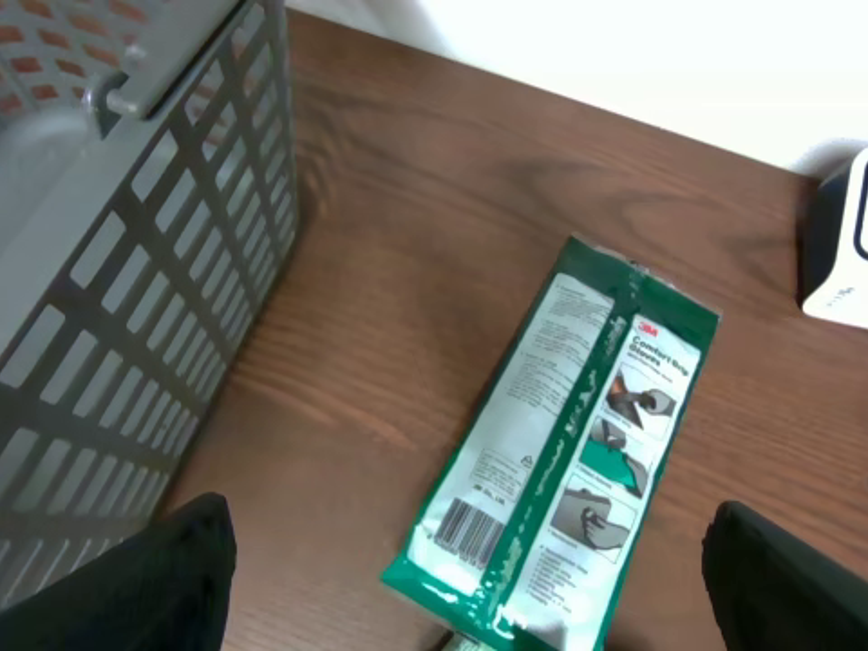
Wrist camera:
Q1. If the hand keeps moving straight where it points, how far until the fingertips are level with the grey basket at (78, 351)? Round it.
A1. about 11 cm

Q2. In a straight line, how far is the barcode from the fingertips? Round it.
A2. about 29 cm

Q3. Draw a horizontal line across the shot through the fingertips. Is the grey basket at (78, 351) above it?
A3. yes

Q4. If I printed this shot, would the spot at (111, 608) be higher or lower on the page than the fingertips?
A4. lower

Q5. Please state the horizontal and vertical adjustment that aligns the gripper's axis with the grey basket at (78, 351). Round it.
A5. left by 14 cm, down by 3 cm

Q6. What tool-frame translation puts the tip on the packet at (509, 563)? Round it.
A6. right by 2 cm, down by 22 cm, forward by 19 cm

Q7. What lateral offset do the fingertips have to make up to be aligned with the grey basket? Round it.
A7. left by 14 cm

